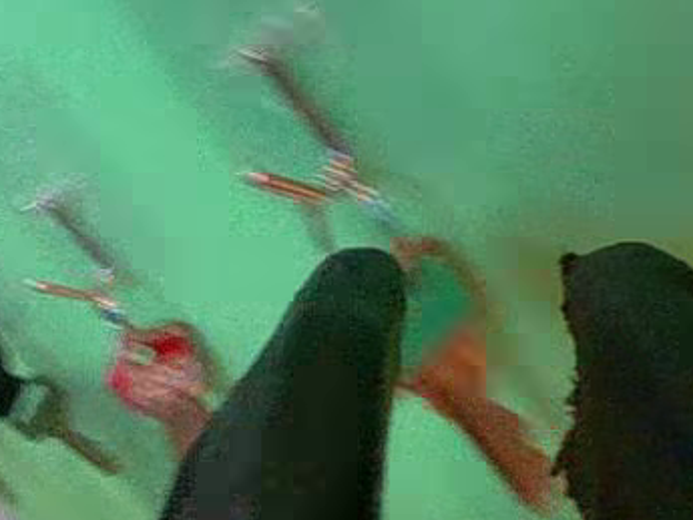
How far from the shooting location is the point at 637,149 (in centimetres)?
10.0

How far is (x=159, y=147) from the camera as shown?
0.159 m

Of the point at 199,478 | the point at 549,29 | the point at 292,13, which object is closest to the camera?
the point at 199,478

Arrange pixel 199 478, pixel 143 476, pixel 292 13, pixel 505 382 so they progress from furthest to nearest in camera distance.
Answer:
1. pixel 143 476
2. pixel 505 382
3. pixel 292 13
4. pixel 199 478

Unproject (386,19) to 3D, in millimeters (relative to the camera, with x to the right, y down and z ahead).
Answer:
(5, -33, 110)

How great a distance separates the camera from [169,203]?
0.169 meters

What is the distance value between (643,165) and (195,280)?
0.109 metres

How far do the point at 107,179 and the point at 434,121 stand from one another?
8.9 centimetres

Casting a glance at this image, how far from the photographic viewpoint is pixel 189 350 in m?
0.203

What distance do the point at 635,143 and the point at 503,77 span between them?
0.063ft

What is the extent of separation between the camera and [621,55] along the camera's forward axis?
0.094 m

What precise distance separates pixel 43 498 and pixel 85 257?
19.2 cm

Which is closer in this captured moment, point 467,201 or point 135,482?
point 467,201

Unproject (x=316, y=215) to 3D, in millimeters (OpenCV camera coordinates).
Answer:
(-5, -8, 143)

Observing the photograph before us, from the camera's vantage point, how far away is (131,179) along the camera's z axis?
17.2cm

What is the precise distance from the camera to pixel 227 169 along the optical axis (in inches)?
5.92

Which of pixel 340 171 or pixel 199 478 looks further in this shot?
pixel 340 171

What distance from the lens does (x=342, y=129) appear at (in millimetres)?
127

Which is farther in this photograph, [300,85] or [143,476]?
[143,476]

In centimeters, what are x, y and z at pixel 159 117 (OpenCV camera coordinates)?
(-3.5, -2.7, 15.3)

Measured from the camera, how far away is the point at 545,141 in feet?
0.351

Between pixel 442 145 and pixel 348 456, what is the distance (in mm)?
60

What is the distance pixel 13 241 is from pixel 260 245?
97 mm
